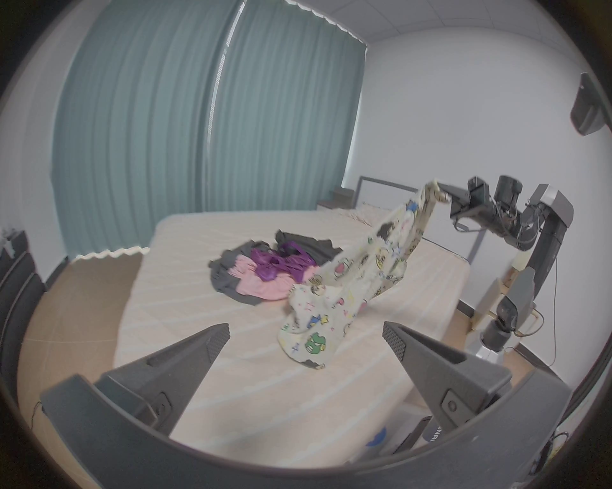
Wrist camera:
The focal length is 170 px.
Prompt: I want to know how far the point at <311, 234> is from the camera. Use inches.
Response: roughly 41.9 in

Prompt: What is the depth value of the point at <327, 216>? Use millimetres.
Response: roughly 1552 mm

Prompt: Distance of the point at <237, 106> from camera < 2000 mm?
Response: yes

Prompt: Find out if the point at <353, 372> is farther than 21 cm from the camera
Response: yes

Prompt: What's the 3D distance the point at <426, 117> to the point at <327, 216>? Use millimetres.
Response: roughly 1443 mm

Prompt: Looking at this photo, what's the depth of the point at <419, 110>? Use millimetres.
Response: roughly 1154 mm

